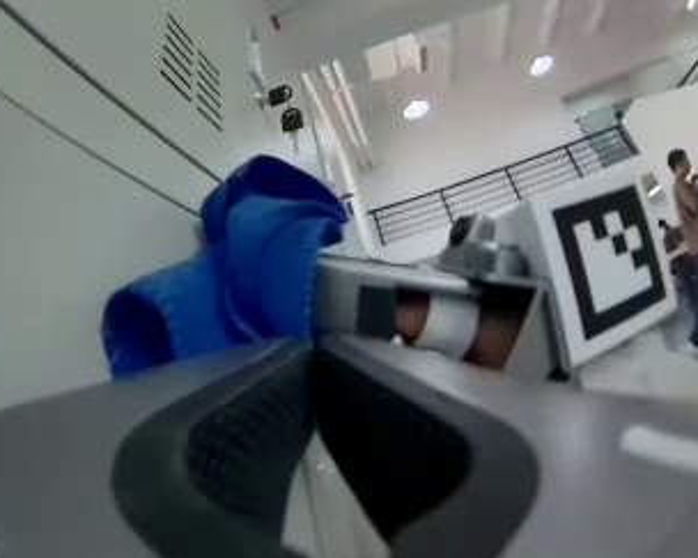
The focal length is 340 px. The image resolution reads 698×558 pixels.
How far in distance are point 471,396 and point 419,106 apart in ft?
21.27

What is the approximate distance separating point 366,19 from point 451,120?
4989 millimetres

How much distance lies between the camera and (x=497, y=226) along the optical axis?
0.564 ft

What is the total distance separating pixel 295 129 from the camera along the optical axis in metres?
0.29

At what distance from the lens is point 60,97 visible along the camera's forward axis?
0.08 m

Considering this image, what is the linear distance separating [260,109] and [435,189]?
6.18 meters

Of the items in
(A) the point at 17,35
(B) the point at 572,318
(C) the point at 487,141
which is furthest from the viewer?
(C) the point at 487,141

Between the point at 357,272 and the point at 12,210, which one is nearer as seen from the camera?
the point at 12,210

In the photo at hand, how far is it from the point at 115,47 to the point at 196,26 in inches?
4.58

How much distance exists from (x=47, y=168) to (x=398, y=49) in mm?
5171

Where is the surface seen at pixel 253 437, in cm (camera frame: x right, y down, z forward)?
(-2.2, 4.1, 8.7)

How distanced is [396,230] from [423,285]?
641.7 centimetres

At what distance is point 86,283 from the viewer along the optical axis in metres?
0.09

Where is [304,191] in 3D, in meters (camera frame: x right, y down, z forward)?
(-0.022, -0.043, 0.168)

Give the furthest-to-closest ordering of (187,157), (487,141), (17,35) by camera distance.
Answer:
(487,141), (187,157), (17,35)

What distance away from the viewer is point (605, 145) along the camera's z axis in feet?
16.81

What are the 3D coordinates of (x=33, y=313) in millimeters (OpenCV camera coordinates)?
(-81, 15, 73)

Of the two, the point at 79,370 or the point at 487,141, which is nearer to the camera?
the point at 79,370

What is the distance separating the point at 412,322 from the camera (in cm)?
13.8

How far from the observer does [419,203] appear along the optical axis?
6.30 meters

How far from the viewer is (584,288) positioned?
0.390 ft

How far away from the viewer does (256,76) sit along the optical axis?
0.30 metres

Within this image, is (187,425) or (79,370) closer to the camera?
(187,425)
